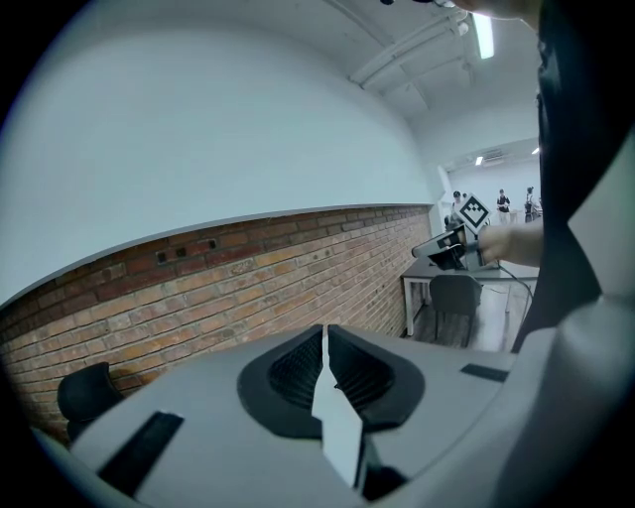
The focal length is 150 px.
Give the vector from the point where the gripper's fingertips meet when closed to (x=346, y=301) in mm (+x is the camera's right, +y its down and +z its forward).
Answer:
(166, 245, 802)

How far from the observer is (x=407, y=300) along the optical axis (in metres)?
1.415

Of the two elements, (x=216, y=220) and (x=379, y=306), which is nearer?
(x=216, y=220)

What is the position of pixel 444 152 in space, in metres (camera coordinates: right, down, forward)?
(2.157, -1.745, 1.827)

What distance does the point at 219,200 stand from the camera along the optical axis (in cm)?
40.5

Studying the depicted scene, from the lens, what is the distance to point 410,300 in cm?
139.6

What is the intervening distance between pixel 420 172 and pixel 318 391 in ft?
8.759

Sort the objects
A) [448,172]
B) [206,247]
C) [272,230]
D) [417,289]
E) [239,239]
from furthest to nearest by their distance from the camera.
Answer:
[448,172]
[417,289]
[272,230]
[239,239]
[206,247]

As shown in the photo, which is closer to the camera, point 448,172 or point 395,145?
point 395,145

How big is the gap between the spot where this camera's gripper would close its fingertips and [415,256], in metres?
0.310

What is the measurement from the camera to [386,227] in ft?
4.150

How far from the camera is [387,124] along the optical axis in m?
1.288

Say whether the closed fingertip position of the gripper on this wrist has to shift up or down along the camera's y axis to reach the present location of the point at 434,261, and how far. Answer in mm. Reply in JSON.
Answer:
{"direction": "up", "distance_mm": 34}

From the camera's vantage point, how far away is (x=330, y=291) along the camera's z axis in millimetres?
839

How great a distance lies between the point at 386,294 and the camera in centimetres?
121.2

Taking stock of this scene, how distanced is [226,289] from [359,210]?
3.091ft

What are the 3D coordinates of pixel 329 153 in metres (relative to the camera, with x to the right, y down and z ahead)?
(0.056, -0.525, 0.697)

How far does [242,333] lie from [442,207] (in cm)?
335.5

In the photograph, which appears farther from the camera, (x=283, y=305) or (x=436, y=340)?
(x=436, y=340)

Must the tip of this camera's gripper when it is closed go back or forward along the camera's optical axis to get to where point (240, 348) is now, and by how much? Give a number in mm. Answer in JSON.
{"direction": "back", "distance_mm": 38}

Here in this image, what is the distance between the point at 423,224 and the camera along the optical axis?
2.021 meters

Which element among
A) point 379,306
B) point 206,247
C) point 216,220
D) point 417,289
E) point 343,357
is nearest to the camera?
point 343,357

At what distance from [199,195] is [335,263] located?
72.1 centimetres

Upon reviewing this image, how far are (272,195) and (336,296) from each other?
2.107ft

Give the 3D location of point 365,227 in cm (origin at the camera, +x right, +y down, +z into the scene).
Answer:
(34.3, -19.3, 107.3)

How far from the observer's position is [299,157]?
1.919 feet

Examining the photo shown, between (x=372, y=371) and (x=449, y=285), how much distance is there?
1354 mm
